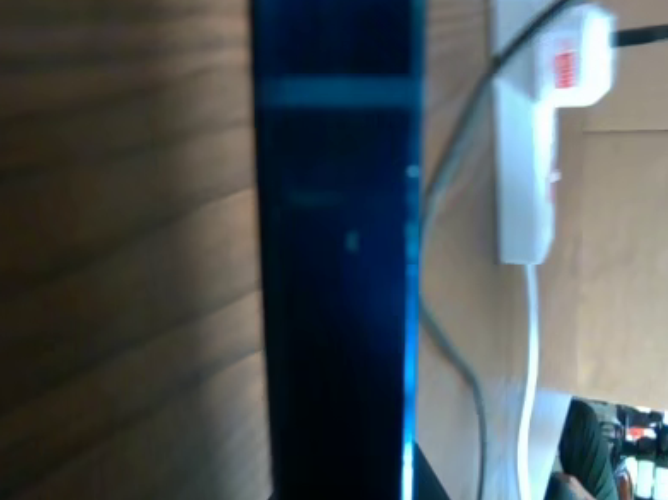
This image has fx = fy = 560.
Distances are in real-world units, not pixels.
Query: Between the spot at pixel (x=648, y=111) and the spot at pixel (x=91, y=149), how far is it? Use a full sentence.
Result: The 3D distance between the spot at pixel (x=91, y=149) and the spot at pixel (x=648, y=111) comes to 74.4 centimeters.
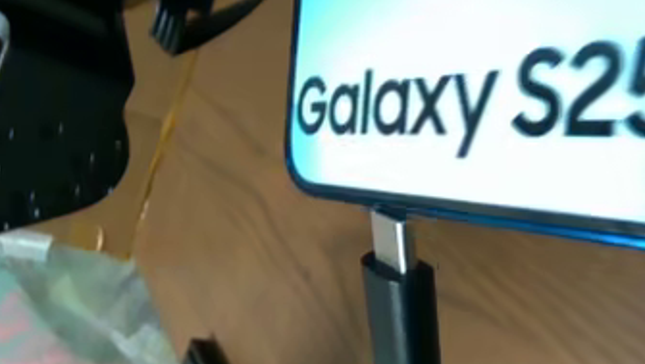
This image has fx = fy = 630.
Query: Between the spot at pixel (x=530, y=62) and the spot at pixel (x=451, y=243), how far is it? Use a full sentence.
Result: The 3D distance between the spot at pixel (x=451, y=243) and the spot at pixel (x=530, y=62) comes to 31.6 centimeters.
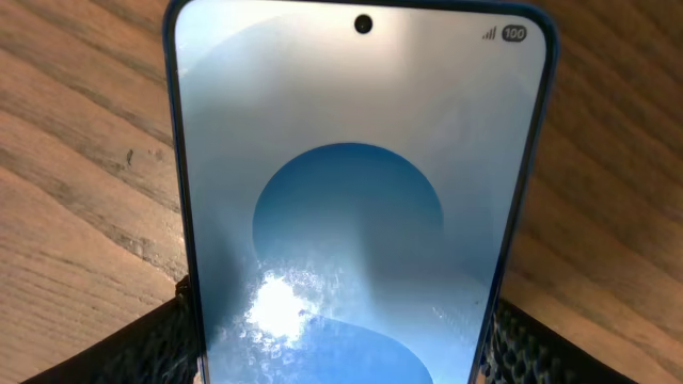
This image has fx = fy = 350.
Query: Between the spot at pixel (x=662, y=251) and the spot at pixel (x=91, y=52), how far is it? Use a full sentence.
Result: The 3D distance between the spot at pixel (x=91, y=52) and the spot at pixel (x=662, y=251) comes to 14.6 centimeters.
